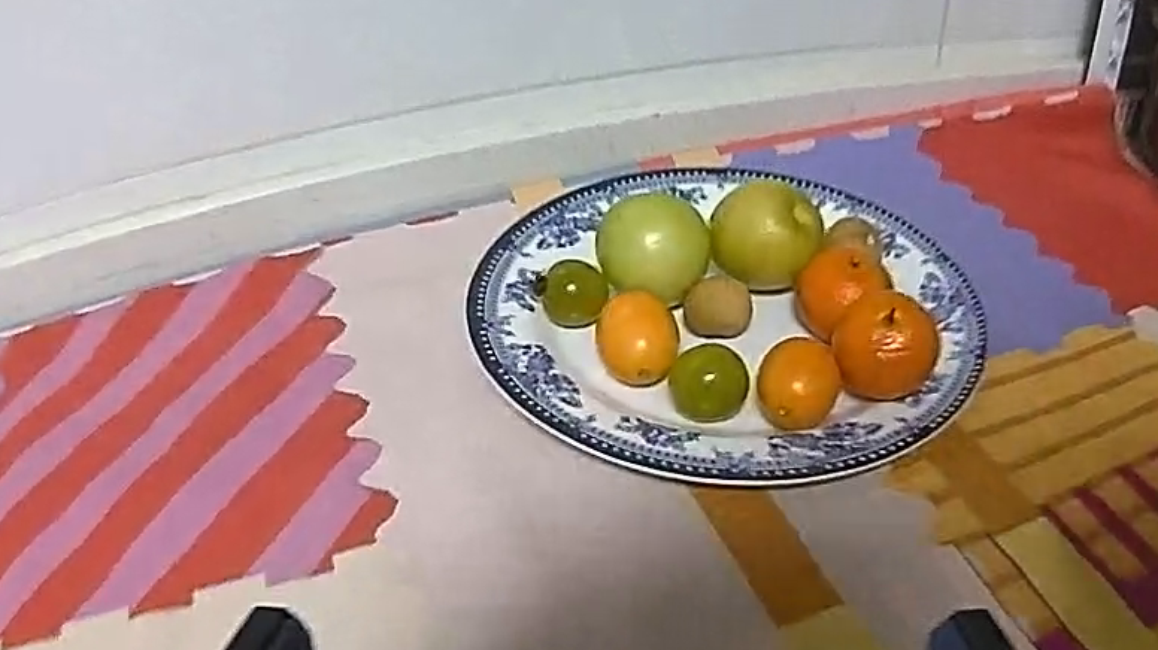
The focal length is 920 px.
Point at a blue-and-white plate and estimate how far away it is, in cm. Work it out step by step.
Position in the image: (542, 364)
Endpoints: (469, 327), (984, 327)
Size in the image = 984 − 469 = 515 px
True size ≈ 21.7 cm
Depth = focal length × true size ÷ size in the image = 920 × 21.7 ÷ 515 = 38.8 cm
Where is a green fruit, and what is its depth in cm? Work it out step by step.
Position in the image: (649, 243)
Endpoints: (599, 229), (709, 259)
Size in the image = √((709 − 599)² + (259 − 229)²) = 114 px
True size ≈ 4.7 cm
Depth = focal length × true size ÷ size in the image = 920 × 4.7 ÷ 114 = 37.9 cm
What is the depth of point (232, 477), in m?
0.322
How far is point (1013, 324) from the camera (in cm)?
39.2
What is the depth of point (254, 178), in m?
0.412
